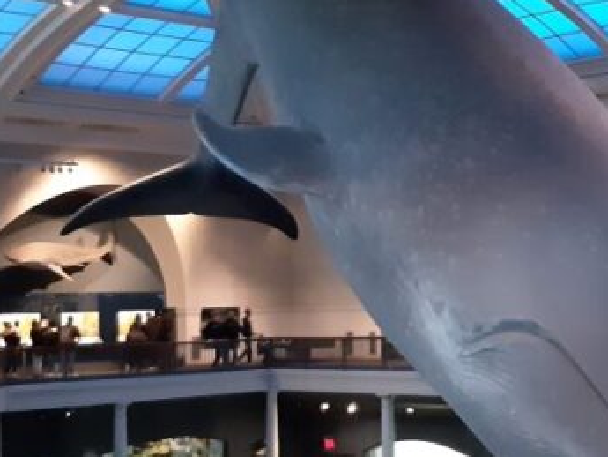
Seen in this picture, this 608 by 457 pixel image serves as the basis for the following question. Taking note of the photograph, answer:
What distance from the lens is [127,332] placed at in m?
33.2

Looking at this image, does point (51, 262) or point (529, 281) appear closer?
point (529, 281)

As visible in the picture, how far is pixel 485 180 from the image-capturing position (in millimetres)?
3294

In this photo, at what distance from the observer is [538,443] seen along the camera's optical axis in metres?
2.69

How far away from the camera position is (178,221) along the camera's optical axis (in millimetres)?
34107

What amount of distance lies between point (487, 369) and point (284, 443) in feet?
98.5

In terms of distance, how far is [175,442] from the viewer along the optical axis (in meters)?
31.3

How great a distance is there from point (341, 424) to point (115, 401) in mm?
6468

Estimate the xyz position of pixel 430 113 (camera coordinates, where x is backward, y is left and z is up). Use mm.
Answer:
(-3601, -381, 344)

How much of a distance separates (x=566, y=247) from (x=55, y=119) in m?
28.3

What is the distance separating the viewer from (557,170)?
3.30 meters

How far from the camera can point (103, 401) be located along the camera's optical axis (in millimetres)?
27417

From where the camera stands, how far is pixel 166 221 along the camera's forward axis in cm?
3419

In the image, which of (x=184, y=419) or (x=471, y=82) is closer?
(x=471, y=82)

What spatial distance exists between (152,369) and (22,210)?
5.51 meters

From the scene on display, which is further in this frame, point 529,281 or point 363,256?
point 363,256

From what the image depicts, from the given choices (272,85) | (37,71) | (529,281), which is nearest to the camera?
(529,281)

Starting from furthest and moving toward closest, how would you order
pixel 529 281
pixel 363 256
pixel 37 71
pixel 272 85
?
pixel 37 71
pixel 272 85
pixel 363 256
pixel 529 281

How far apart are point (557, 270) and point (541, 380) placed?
348 mm

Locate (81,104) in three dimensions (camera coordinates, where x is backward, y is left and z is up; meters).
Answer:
(-30.61, 5.29, 3.00)

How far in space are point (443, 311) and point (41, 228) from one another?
31.4m

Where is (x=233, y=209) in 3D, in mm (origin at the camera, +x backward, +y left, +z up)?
(-7103, 391, 111)

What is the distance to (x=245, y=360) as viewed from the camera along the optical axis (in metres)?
29.9
